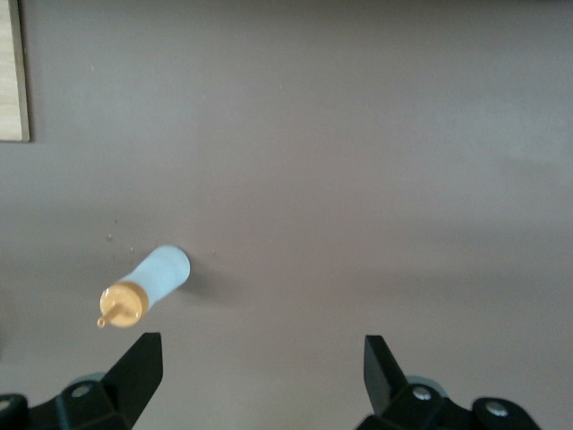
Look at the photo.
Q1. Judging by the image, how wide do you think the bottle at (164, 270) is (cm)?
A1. ~5.1 cm.

